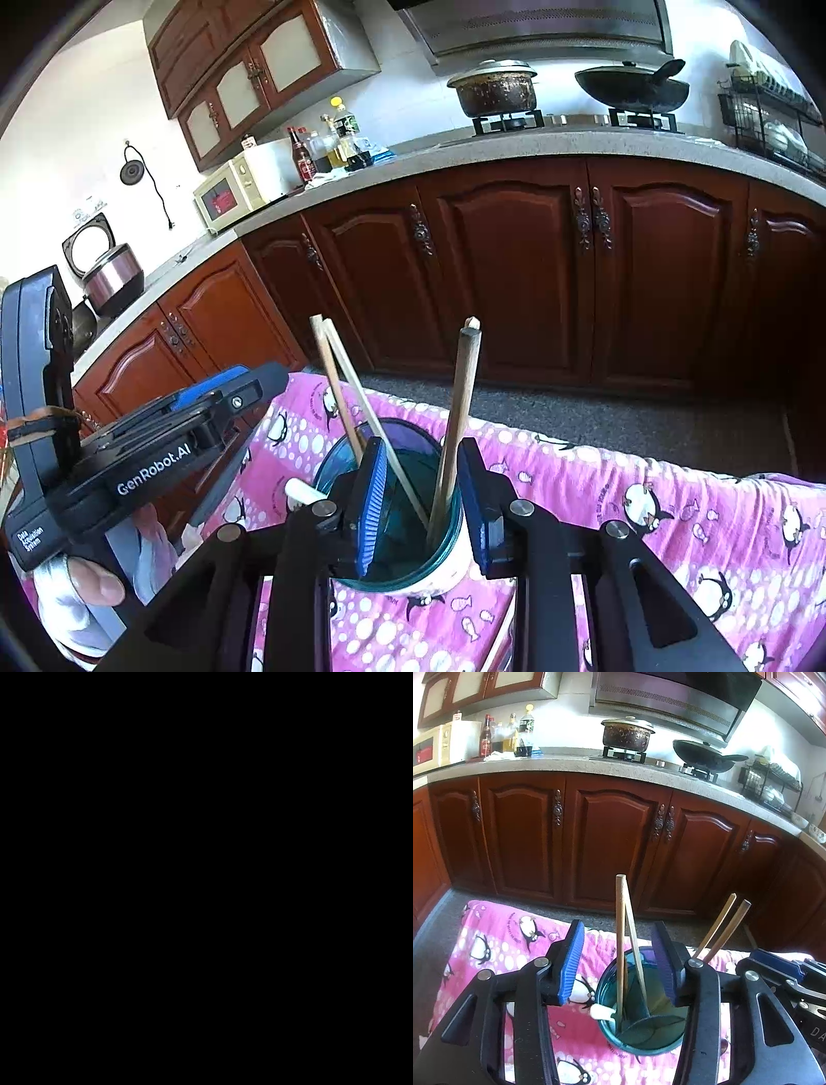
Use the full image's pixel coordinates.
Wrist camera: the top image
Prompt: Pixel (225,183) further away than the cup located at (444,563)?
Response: yes

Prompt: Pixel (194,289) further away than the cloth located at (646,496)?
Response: yes

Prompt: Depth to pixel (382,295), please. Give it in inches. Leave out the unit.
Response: 38.8

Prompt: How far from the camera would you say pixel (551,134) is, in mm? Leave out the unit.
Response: 465

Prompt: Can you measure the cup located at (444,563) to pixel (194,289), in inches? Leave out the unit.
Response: 46.5

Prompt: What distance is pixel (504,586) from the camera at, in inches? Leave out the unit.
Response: 9.1

